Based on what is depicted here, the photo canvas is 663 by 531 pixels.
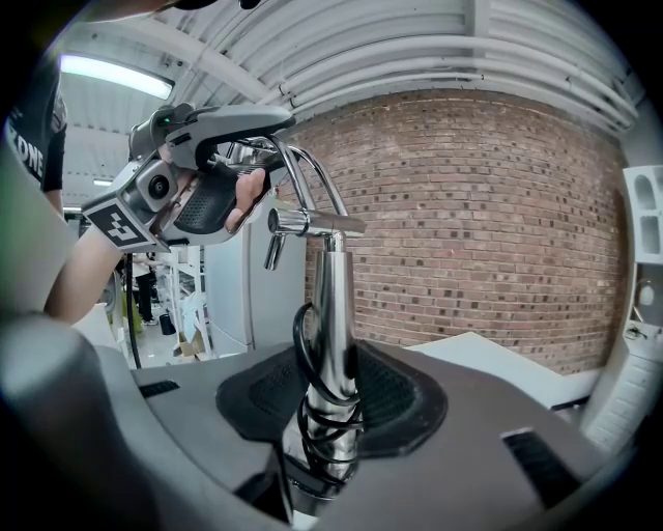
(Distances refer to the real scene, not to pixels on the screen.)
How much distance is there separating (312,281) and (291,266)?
24.5cm

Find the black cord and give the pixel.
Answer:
(308, 415)

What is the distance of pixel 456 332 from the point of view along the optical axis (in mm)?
775

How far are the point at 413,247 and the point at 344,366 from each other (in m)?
0.956

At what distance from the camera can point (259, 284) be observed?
810 millimetres

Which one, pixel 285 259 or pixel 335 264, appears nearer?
pixel 335 264

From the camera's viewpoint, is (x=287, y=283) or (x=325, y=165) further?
(x=325, y=165)

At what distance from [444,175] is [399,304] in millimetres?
870

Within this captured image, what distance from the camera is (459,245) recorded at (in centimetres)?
76.8

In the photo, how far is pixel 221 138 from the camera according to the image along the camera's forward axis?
92 mm

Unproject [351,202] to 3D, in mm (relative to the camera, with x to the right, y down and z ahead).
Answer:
(139, -432, 1070)

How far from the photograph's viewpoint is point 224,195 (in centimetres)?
11.1

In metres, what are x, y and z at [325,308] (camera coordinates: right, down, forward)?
(-0.004, 0.028, 0.094)

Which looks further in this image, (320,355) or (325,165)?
(325,165)

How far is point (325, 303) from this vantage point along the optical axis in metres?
0.094

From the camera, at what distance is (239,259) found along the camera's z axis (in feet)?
2.295

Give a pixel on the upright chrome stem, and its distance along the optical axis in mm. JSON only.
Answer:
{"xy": [329, 302], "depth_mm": 93}

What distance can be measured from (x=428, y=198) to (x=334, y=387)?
1.068 meters

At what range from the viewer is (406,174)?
0.888m
